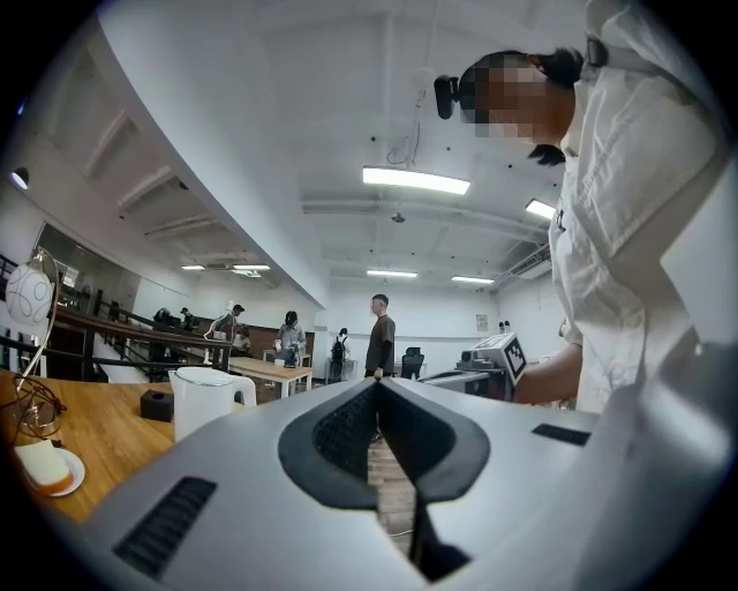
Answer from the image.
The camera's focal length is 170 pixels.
* **3D dist the spot at column 423, row 214 to the spot at column 247, row 253 (meters):** 4.8
* **depth offset the spot at column 423, row 214 relative to the spot at column 396, row 162 (meters):** 0.7
* **true distance the spot at column 392, row 359 to the spot at column 426, row 279 (meters):** 3.6
* **front-most of the spot at column 435, row 155, the spot at column 247, row 253:** spot at column 435, row 155
* **the spot at column 426, row 279 range from camera (meters):** 5.1
